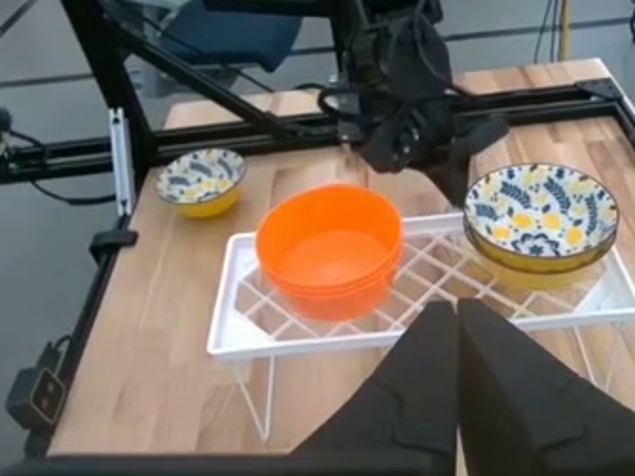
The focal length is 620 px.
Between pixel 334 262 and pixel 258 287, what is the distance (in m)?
0.077

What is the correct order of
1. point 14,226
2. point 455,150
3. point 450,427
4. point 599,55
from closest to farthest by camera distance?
point 450,427 < point 455,150 < point 14,226 < point 599,55

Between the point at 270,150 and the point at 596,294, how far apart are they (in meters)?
0.591

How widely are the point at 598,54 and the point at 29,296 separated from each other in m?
2.478

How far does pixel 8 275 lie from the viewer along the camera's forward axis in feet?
7.076

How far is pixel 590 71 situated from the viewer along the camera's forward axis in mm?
964

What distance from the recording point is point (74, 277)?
6.858 ft

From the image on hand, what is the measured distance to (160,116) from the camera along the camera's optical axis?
1.123 metres

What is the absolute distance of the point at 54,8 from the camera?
3866 millimetres

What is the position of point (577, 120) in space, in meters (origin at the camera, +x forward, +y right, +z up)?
(0.894, 0.398, 0.180)

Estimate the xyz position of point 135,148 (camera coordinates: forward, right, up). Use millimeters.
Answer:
(936, -261, 131)

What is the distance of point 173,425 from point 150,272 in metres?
0.232

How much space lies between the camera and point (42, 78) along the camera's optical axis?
10.427ft

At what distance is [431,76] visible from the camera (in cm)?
57.3

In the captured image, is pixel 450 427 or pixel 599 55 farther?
pixel 599 55

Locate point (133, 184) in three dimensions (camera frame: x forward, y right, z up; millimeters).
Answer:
(913, -257, 76)

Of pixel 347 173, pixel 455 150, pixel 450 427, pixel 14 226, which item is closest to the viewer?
pixel 450 427

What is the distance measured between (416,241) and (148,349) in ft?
1.101

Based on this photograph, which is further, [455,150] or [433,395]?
[455,150]

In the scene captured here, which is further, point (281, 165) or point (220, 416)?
point (281, 165)

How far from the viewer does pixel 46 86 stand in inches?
122.61

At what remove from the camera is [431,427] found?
62mm

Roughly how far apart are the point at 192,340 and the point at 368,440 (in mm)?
676
